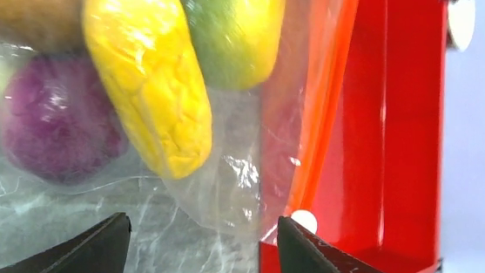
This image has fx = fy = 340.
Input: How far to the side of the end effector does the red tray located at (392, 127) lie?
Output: 258 millimetres right
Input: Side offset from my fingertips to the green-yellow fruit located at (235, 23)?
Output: 13 millimetres right
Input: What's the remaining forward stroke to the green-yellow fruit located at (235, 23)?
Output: Around 68 millimetres
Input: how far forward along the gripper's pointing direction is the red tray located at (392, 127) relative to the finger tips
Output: Around 297 millimetres
